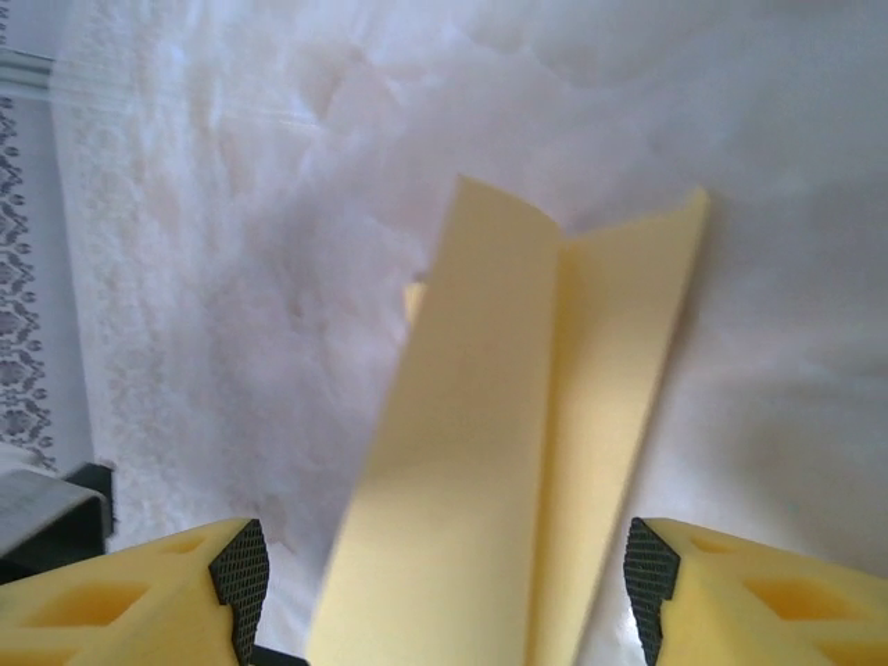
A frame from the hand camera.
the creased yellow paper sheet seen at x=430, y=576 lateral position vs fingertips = left: 0.3 centimetres
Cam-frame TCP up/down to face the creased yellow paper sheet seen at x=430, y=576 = down
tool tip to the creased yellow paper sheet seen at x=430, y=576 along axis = 1.0 centimetres
